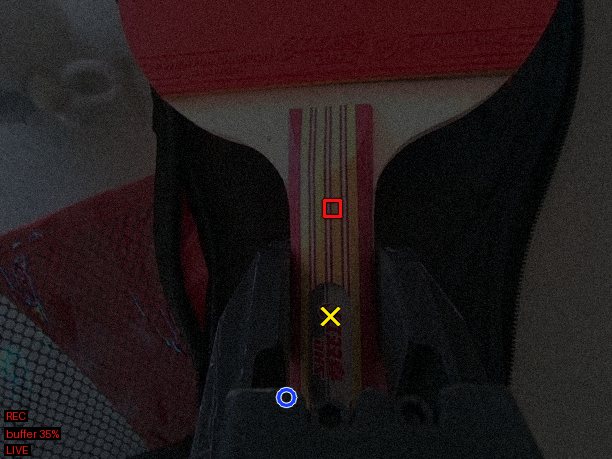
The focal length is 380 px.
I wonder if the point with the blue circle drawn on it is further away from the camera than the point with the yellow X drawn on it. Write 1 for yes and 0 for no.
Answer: 0
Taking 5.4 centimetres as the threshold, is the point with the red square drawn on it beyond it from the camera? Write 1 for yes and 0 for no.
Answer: 1
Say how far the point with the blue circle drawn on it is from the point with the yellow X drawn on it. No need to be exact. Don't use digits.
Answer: five centimetres
